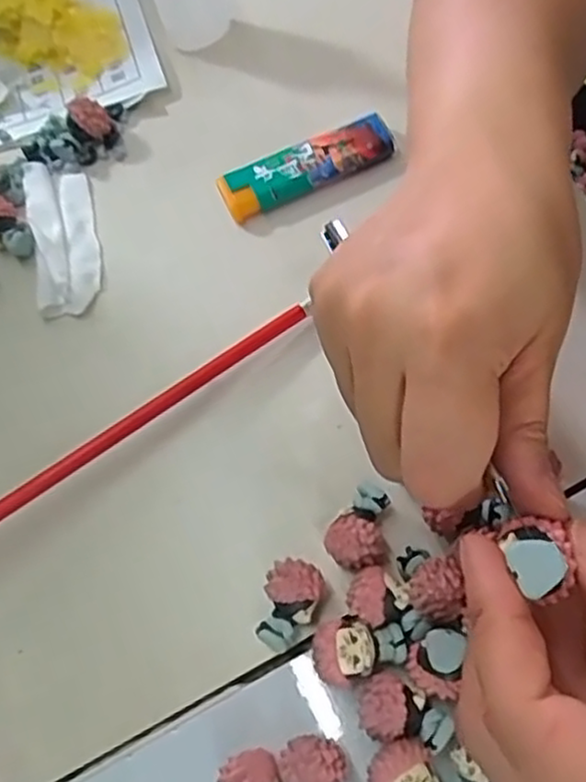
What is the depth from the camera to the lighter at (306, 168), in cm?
32.0
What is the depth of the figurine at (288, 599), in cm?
24.2
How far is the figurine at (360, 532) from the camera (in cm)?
25.1
